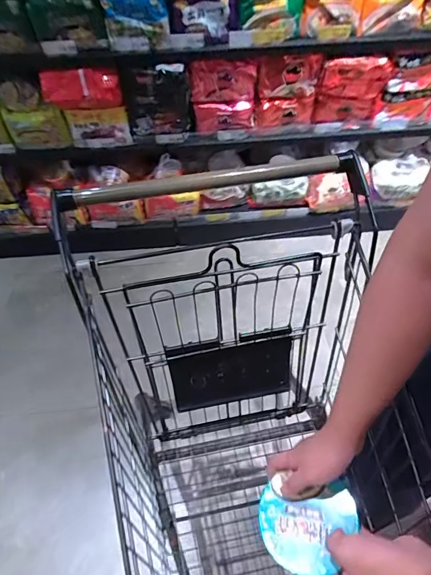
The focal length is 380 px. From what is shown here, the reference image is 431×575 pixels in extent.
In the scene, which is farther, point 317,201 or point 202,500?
point 317,201

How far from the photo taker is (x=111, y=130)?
1209 mm

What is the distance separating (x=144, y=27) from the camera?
970 millimetres

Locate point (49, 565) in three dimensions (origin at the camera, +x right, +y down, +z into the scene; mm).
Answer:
(-412, 690, 953)

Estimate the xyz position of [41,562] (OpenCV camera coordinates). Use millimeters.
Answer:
(-436, 686, 958)

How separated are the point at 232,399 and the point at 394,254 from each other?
0.445 meters

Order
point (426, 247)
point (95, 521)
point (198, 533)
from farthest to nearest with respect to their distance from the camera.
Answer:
point (95, 521) > point (198, 533) > point (426, 247)

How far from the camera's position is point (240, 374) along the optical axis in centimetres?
68.6

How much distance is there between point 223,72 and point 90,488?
1.213m

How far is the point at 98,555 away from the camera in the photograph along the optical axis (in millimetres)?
962

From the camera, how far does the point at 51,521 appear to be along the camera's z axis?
100.6cm

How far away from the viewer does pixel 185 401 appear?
693mm

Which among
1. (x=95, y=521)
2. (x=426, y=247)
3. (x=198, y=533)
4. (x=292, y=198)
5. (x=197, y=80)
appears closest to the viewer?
(x=426, y=247)

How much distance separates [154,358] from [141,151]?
0.864m

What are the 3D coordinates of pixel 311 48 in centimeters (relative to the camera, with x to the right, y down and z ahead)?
(26.8, -66.8, 106.9)

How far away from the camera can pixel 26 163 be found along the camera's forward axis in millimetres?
1292

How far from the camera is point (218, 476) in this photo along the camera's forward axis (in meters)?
1.071

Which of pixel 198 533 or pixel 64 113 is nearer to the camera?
pixel 198 533

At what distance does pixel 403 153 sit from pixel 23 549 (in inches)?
67.60

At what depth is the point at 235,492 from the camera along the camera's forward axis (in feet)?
3.467

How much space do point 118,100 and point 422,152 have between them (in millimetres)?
1131

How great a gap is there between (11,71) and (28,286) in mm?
732
